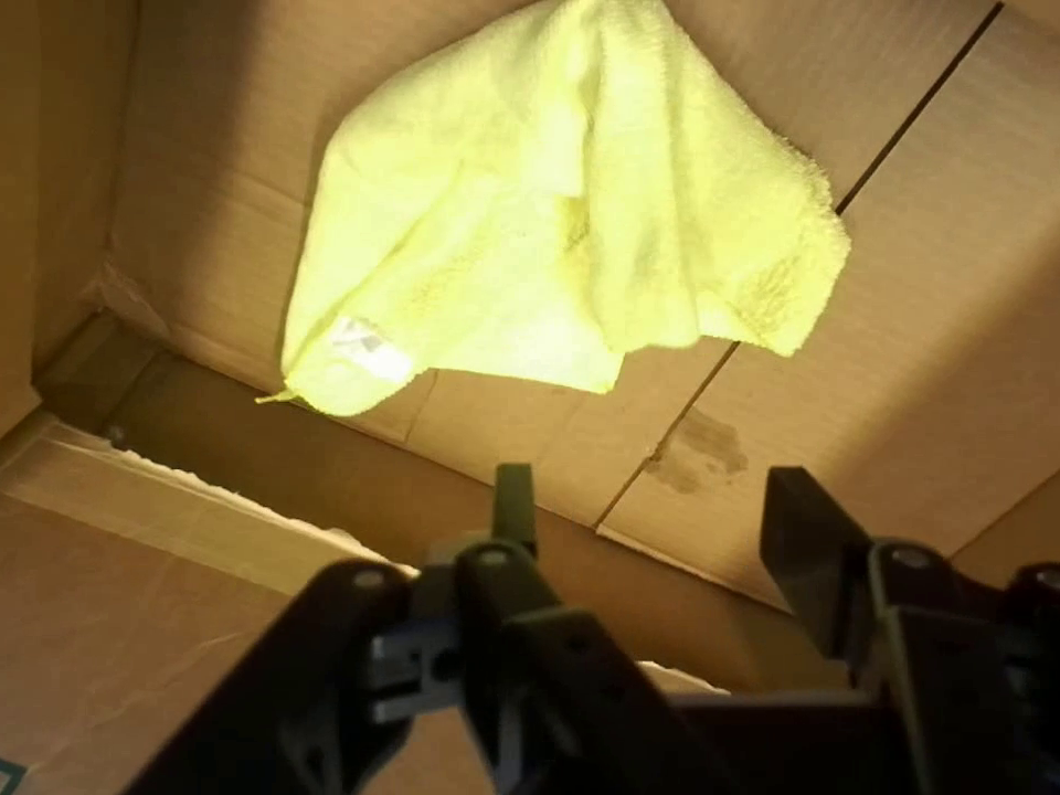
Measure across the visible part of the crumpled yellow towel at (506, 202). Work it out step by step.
Real span ≈ 20.6 cm
Endpoints: (309, 221), (822, 174)
Span in pixels = √((822 − 309)² + (221 − 174)²) = 515 px
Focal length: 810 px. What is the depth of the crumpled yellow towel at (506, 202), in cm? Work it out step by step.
Distance from the camera = focal length × real span ÷ span in pixels = 810 × 20.6 ÷ 515 = 32.4 cm
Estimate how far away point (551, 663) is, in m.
0.09
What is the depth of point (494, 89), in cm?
27.0
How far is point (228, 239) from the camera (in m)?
0.37
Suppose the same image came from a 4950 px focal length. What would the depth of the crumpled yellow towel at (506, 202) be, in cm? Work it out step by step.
Distance from the camera = focal length × real span ÷ span in pixels = 4950 × 20.6 ÷ 515 = 198.0 cm
